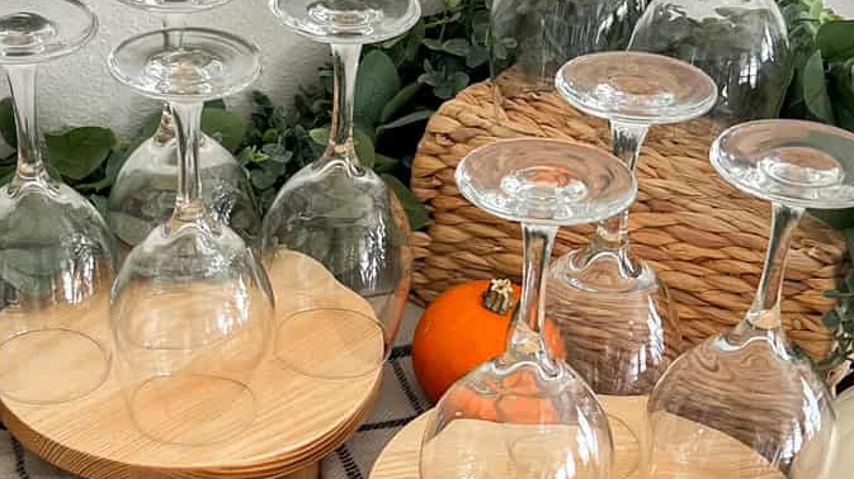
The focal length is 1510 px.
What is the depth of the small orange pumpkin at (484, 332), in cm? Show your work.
Edges: (417, 383), (559, 331)
Physical span ≈ 11.9 cm
Span in the image = √((559 − 417)² + (383 − 331)²) = 151 px
Depth = focal length × physical span / span in the image = 1510 × 11.9 / 151 = 119.0 cm
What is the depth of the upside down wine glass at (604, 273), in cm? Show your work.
Edges: (637, 52), (620, 395)
Physical span ≈ 24.5 cm
Span in the image = √((637 − 620)² + (395 − 52)²) = 343 px
Depth = focal length × physical span / span in the image = 1510 × 24.5 / 343 = 107.9 cm
